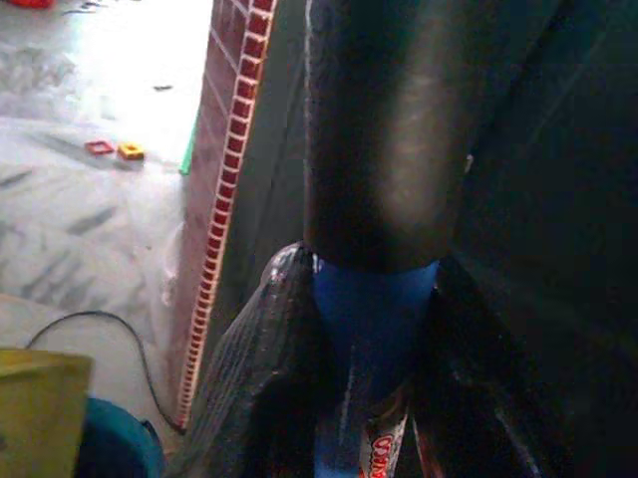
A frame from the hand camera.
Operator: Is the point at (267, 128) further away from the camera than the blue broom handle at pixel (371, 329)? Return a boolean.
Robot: true
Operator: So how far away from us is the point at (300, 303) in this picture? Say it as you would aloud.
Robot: three inches
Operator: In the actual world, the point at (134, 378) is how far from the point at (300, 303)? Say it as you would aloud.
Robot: thirty-four inches
